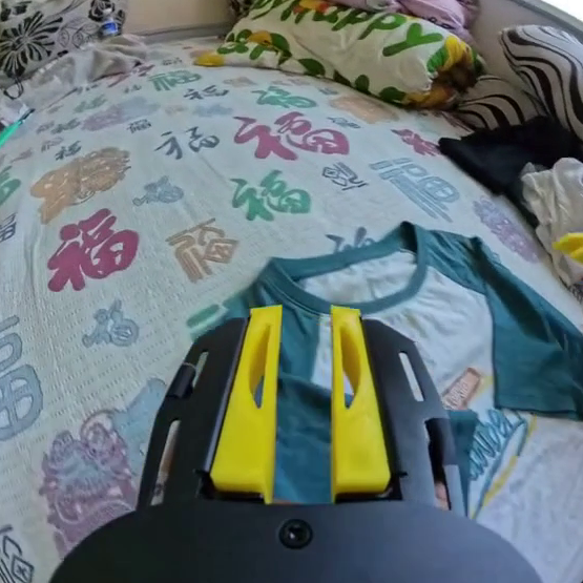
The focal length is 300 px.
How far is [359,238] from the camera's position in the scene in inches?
13.75

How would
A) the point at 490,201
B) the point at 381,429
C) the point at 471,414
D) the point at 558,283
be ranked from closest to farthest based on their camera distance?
the point at 381,429
the point at 471,414
the point at 558,283
the point at 490,201

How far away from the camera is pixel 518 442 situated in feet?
0.721

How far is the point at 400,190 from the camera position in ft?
1.400

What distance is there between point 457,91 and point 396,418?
1092mm

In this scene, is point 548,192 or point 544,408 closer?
point 544,408

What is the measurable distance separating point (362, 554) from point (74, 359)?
29.0 cm

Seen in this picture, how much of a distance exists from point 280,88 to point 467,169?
490mm

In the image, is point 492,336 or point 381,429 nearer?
point 381,429

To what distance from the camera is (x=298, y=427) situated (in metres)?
0.221

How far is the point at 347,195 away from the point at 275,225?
0.123m

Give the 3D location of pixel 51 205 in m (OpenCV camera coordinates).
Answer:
(-0.358, -0.131, 0.346)

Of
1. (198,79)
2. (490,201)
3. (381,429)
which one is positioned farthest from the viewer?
(198,79)

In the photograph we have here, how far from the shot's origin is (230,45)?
2.524 ft

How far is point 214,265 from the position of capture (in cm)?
30.6

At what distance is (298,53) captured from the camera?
0.747 metres

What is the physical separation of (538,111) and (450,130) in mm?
286

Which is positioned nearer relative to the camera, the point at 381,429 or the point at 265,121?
the point at 381,429

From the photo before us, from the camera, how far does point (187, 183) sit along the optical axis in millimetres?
382

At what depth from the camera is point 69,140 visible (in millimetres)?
463

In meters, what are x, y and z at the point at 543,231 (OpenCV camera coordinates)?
(0.457, -0.114, 0.412)

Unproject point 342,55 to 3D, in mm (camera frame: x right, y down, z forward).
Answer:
(142, -686, 690)

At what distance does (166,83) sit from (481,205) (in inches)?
31.78
